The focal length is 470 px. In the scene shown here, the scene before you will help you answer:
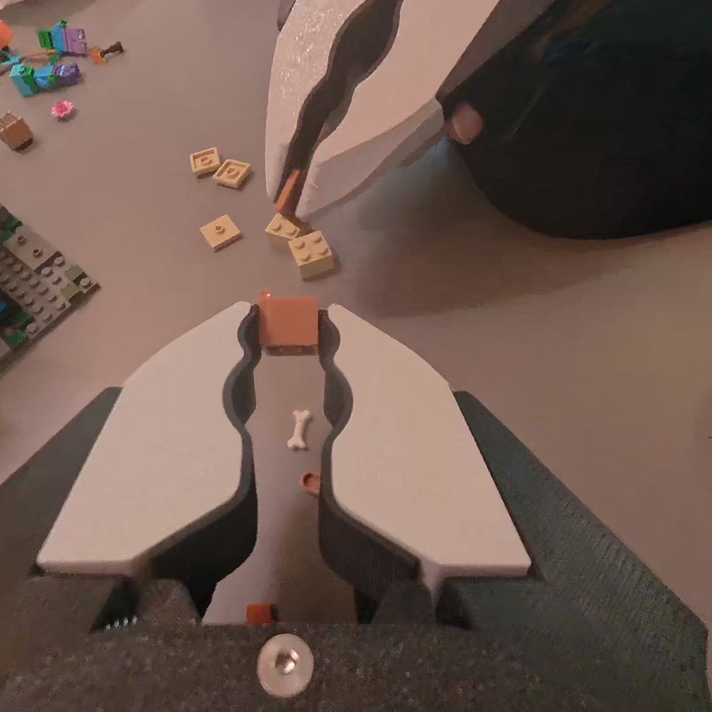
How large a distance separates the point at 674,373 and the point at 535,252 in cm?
6.8

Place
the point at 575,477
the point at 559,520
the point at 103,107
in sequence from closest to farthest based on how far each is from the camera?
the point at 559,520 → the point at 575,477 → the point at 103,107

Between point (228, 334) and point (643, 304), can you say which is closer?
point (228, 334)

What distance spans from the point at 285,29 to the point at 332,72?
24mm

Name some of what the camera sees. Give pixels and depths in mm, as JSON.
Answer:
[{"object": "thin brown plate", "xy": [289, 194], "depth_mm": 158}, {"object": "smooth brown cube brick", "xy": [289, 324], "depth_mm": 121}, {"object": "tiny white bone", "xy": [299, 428], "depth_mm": 172}, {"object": "grey table", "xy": [580, 390], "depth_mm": 180}]

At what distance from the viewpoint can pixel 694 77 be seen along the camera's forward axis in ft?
0.775

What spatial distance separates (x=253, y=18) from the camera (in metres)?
0.331

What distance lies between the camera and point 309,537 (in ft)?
0.516

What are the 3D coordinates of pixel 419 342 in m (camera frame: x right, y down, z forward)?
(0.023, -0.006, 0.192)

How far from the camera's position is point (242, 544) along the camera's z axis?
0.075 metres

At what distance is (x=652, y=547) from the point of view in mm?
155

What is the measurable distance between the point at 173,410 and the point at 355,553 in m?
0.041

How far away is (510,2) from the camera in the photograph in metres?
0.136

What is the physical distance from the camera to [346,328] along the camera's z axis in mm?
115

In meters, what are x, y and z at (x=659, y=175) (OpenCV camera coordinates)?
(0.118, -0.073, 0.204)

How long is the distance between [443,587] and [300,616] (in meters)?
0.100

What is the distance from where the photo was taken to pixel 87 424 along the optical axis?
7.8 cm
